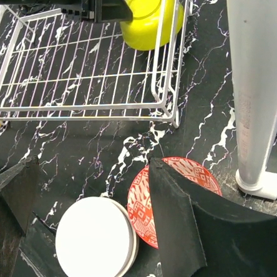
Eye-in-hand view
Test item: indicate whether the white pipe at (265, 72) is located left or right of the gripper. Tell me briefly.
Answer:
Right, no doubt.
camera to the white pipe at (265, 72) distance pls
Tell me briefly.
Answer:
The white pipe at (265, 72) sits about 0.103 metres away.
